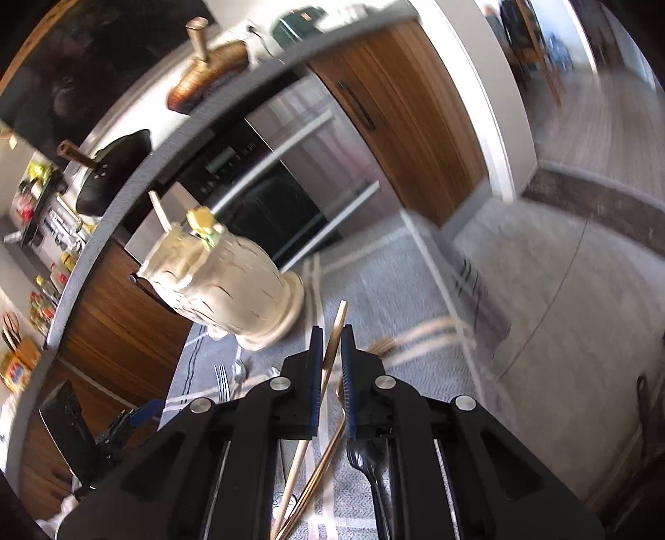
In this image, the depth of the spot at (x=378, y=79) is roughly 0.510 m.
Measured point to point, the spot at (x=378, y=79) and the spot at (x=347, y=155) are 0.236 m apart.
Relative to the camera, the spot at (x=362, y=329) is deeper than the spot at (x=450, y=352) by 0.056 m.
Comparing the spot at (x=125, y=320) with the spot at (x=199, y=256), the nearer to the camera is the spot at (x=199, y=256).
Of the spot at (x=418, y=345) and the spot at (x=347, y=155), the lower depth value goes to the spot at (x=418, y=345).
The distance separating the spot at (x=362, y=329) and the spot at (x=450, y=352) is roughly 0.077 m.
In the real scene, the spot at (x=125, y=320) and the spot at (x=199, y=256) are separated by 0.464 m, point to point.
